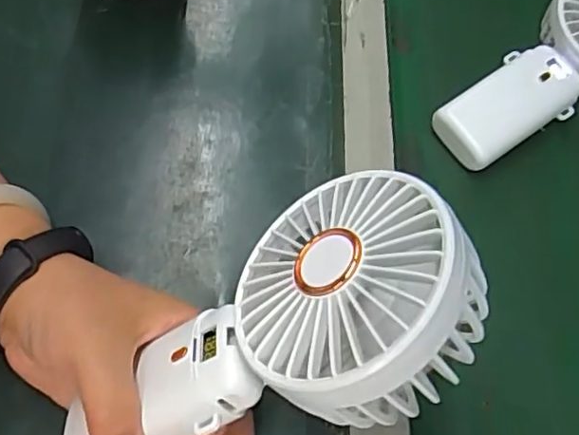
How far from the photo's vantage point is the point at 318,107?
37.9 cm

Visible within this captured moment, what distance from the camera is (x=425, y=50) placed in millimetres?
710

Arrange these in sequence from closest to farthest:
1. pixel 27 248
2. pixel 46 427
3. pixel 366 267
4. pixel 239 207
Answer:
1. pixel 366 267
2. pixel 27 248
3. pixel 46 427
4. pixel 239 207

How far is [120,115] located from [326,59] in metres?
0.140

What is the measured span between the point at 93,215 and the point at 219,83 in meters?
0.115

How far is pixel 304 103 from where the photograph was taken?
0.375m

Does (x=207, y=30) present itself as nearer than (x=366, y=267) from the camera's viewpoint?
No

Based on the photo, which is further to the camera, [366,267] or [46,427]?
[46,427]

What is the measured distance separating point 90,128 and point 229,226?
0.358 feet

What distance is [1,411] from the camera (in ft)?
1.030

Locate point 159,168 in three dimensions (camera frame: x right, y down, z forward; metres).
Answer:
(-0.079, -0.030, 0.359)

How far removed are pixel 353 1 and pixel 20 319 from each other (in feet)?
0.975

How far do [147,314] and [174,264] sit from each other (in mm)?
76

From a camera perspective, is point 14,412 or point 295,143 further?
point 295,143

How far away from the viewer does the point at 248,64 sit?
0.381 meters

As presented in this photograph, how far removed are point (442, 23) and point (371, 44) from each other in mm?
319

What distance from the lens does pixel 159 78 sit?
38.1 centimetres

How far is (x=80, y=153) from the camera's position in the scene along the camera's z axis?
14.22 inches

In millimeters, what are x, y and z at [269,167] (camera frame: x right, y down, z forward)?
(-13, -31, 364)

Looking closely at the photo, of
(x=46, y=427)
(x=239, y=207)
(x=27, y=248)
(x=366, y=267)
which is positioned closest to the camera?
(x=366, y=267)

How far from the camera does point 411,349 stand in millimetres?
188

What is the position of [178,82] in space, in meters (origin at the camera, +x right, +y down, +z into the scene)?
(-0.073, -0.089, 0.381)

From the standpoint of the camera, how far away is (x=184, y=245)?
0.347 m
